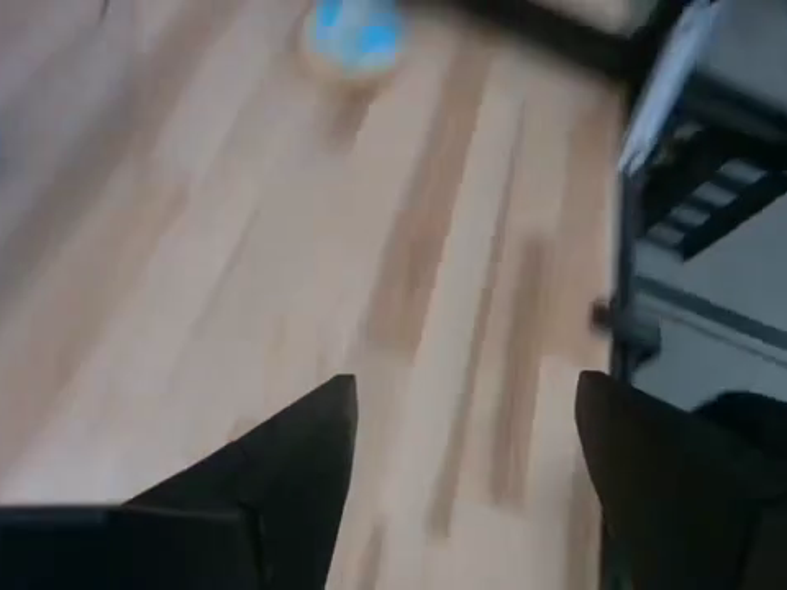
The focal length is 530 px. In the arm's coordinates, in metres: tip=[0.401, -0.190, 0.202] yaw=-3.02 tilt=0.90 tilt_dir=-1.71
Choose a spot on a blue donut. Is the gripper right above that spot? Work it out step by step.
Blue donut: at (353, 35)
Going straight down, the gripper lands at: (323, 519)
Gap right in the picture ≈ -0.016 m (measured in the arm's xy plane; from this camera angle, the point appears right of the landing spot)
Gap up in the picture ≈ 0.370 m
Picture right, in the arm's axes = (cos(yaw), sin(yaw)) = (cos(-3.02), sin(-3.02)) = (-0.993, -0.121)
Picture up, in the arm's axes = (-sin(yaw), cos(yaw)) = (0.121, -0.993)
Move = gap right × picture right + gap up × picture up = -0.016 × (-0.993, -0.121) + 0.370 × (0.121, -0.993) = (0.061, -0.365) m
New position = tip + move = (0.401, -0.190) + (0.061, -0.365) = (0.462, -0.555) m
Length of the move = √(0.061² + (-0.365)²) = 0.370 m
Lined up (within 0.02 m)? 0.370 ≥ 0.02, so no
